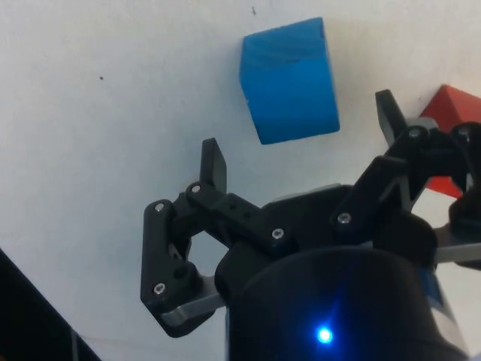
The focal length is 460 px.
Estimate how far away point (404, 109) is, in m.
0.313
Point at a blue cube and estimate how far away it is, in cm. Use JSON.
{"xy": [286, 77], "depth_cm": 24.4}
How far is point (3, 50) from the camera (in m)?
0.303
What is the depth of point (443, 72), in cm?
29.3
